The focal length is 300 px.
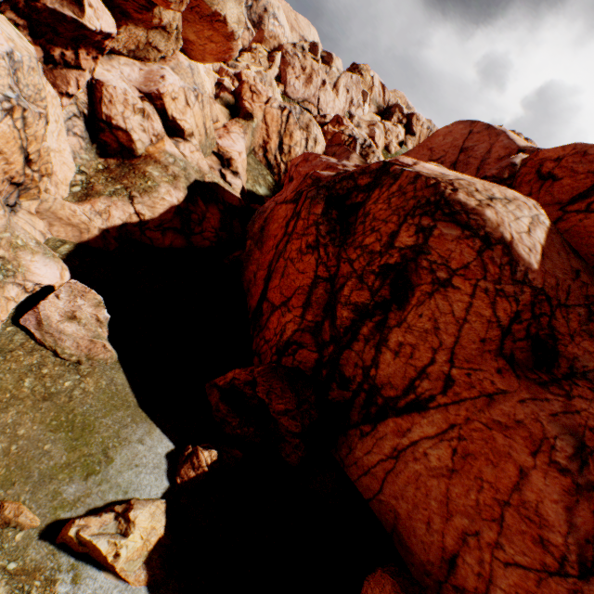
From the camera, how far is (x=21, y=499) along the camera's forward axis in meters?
7.64

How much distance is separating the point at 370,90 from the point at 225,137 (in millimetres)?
48523

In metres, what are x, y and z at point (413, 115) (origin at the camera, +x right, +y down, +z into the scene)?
(24.92, -38.81, 63.53)

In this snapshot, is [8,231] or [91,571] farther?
[8,231]

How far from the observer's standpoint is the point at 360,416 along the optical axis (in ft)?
41.8

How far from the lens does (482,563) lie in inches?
364

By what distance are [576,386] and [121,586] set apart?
14581mm

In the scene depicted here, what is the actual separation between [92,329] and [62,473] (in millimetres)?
5142

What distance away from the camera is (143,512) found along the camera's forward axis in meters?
8.07

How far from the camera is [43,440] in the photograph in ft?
28.7

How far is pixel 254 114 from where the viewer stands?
3259cm

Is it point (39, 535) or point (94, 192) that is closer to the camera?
point (39, 535)

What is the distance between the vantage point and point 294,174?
20.4 metres

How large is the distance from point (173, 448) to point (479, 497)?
10.4 meters

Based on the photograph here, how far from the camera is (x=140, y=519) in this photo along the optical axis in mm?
7918

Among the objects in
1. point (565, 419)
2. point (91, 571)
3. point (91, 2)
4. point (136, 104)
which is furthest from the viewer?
point (136, 104)

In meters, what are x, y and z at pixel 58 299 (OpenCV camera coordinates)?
(-9.24, 0.09, 11.48)

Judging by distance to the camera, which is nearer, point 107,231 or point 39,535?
point 39,535

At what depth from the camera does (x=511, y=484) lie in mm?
9391

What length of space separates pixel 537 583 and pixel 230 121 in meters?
38.3

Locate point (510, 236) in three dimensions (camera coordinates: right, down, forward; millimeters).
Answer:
(7609, -2172, 10609)

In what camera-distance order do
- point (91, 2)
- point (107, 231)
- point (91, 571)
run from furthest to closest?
1. point (107, 231)
2. point (91, 2)
3. point (91, 571)

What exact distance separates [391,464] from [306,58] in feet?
179
